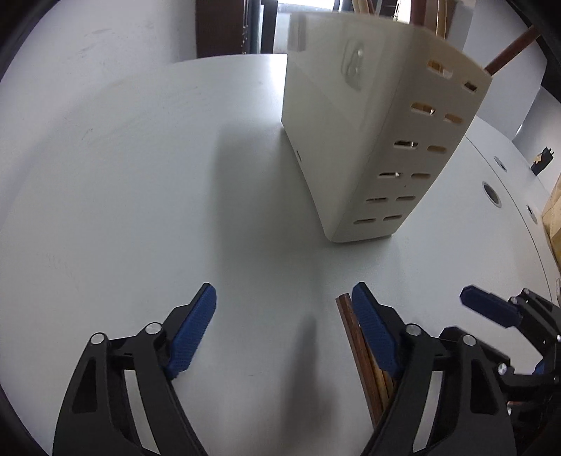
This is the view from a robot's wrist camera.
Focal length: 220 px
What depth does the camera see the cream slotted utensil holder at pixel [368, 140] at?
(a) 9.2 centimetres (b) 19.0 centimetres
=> (a) 9.2 centimetres
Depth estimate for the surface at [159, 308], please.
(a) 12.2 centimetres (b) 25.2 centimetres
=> (a) 12.2 centimetres
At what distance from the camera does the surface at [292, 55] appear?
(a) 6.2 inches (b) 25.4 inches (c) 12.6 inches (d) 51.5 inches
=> (a) 6.2 inches
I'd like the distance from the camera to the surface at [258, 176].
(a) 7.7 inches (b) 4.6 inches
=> (a) 7.7 inches
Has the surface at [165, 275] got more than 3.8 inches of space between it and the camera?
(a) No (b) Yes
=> (b) Yes
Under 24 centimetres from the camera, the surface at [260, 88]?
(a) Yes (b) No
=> (b) No
